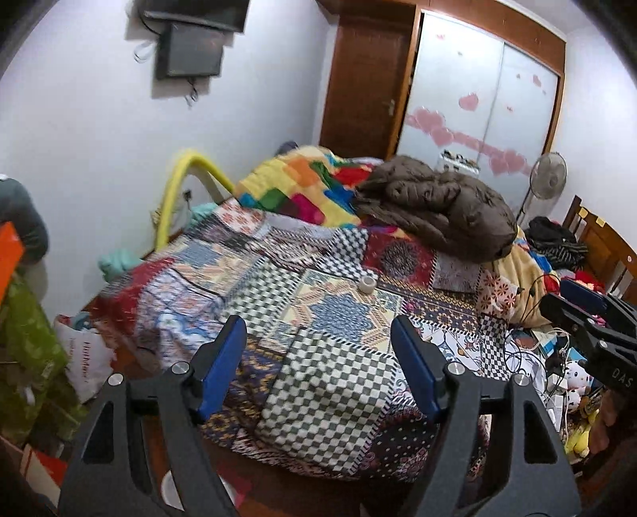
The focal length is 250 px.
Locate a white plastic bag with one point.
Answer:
[85,358]

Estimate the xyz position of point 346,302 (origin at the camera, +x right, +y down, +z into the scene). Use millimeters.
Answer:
(59, 99, 519)

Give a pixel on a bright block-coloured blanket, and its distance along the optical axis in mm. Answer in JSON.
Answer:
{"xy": [302, 186], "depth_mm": 836}

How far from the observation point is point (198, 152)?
4.003ft

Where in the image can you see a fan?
[549,175]

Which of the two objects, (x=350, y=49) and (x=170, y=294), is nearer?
(x=170, y=294)

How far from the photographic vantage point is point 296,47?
1.595 metres

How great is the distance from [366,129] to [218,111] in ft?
6.191

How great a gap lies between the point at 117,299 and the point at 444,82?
247.9cm

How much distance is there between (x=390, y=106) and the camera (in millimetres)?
2309

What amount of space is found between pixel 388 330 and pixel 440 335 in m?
0.126

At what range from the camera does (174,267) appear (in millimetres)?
462

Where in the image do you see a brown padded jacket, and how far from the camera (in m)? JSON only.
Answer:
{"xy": [438, 203], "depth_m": 0.616}

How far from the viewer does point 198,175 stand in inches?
51.12

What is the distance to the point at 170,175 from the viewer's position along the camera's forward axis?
42.72 inches

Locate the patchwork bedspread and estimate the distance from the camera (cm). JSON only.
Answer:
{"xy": [327, 381], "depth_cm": 36.8}

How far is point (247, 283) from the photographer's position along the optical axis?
1.684 feet

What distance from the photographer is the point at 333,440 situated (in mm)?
336

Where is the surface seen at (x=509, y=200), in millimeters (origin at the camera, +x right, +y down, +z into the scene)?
(1885, -558, 1830)

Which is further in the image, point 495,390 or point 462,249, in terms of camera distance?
point 462,249

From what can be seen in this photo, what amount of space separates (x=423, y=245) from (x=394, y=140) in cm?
173.2

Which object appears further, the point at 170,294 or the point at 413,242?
the point at 413,242
